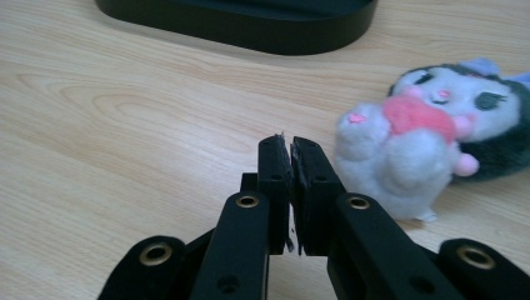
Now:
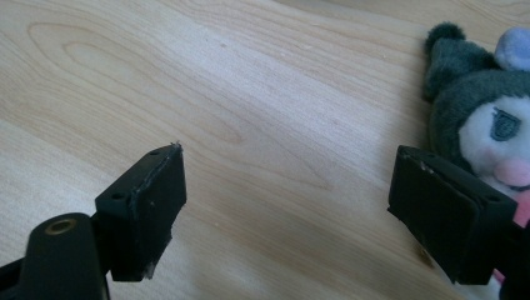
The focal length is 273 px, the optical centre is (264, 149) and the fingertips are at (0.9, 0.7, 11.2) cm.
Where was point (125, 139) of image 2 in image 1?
[159, 159]
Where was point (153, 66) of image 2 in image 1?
[181, 111]
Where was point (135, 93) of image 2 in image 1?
[168, 128]
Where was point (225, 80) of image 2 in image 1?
[236, 113]
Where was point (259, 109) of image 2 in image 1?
[264, 128]
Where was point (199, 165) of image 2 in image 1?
[220, 171]
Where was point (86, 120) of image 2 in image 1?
[130, 149]
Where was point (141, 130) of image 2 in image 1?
[172, 152]
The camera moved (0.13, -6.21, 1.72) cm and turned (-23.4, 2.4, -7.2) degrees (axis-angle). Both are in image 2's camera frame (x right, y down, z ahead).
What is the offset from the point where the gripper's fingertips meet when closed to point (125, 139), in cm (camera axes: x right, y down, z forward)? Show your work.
In image 1: (159, 159)
Lens distortion: small
With the camera's turn undone = (159, 159) rotated by (23.4, -2.4, 7.2) degrees = (143, 26)
Disparity in y = 26 − 139 = -113 px
Pixels from centre = 26 − 149 = -123 px
Depth = (focal length × move down − pixels from centre × move ahead) / disparity = (273 × (-6.21) − (-123) × 1.72) / (-113) = (-1695.33 − (-211.56)) / (-113) = -1483.77 / (-113) = 13.1 cm
Right of the camera = (x − centre x) × depth / focal length = (125 − 264) × 13.1 / 273 = -6.7 cm
Down from the camera = (y − centre y) × depth / focal length = (139 − 149) × 13.1 / 273 = -0.5 cm
Offset = (right, down, depth) − fingertips = (-6.7, -0.5, 13.1) − (0.9, 0.7, 11.2) = (-7.6, -1.2, 1.9) cm
Is that point where the fingertips would close? no
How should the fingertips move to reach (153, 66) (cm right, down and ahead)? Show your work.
In image 1: (181, 111)
Lens distortion: small
With the camera's turn undone = (181, 111) rotated by (23.4, -2.4, 7.2) degrees = (167, -32)
Disparity in y = -32 − 66 = -98 px
Pixels from centre = -32 − 149 = -181 px
Depth = (focal length × move down − pixels from centre × move ahead) / disparity = (273 × (-6.21) − (-181) × 1.72) / (-98) = (-1695.33 − (-311.32)) / (-98) = -1384.01 / (-98) = 14.1 cm
Right of the camera = (x − centre x) × depth / focal length = (153 − 264) × 14.1 / 273 = -5.7 cm
Down from the camera = (y − centre y) × depth / focal length = (66 − 149) × 14.1 / 273 = -4.3 cm
Offset = (right, down, depth) − fingertips = (-5.7, -4.3, 14.1) − (0.9, 0.7, 11.2) = (-6.6, -5.0, 2.9) cm
Is that point where the fingertips would close? no
